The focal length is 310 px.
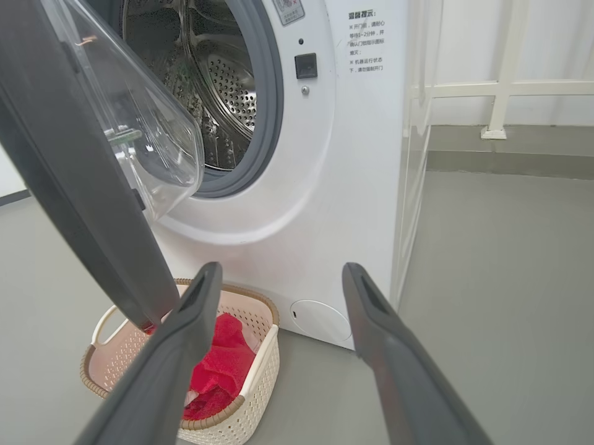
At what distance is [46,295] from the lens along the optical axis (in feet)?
2.48

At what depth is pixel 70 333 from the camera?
0.64 metres

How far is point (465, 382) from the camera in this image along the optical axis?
0.47 m

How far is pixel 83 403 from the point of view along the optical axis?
498 mm

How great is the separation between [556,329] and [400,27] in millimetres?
558

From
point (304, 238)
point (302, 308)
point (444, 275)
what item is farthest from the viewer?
point (444, 275)

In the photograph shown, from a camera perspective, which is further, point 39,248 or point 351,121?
point 39,248

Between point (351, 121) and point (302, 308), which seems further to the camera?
point (302, 308)

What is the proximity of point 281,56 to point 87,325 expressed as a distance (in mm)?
709

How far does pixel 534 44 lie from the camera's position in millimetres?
846

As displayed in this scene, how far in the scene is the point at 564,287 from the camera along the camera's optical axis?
0.59 meters

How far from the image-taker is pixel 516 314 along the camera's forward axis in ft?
1.82

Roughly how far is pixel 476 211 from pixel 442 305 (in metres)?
0.34

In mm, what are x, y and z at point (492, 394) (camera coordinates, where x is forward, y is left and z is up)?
(452, -281, -248)

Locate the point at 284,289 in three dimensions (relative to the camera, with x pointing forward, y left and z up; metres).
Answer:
(0.480, 0.021, -0.107)

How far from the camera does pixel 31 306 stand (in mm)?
722

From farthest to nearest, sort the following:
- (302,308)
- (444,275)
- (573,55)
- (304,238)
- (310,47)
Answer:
(573,55) > (444,275) > (302,308) > (304,238) > (310,47)

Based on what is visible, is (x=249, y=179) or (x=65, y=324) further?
(x=65, y=324)

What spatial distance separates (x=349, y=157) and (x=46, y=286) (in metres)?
0.92

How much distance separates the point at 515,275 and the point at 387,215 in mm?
461

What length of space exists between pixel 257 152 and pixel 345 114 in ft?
0.40

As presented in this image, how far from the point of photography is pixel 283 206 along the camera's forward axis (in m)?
0.40

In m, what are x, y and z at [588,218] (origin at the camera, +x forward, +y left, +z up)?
(0.738, -0.678, 0.009)
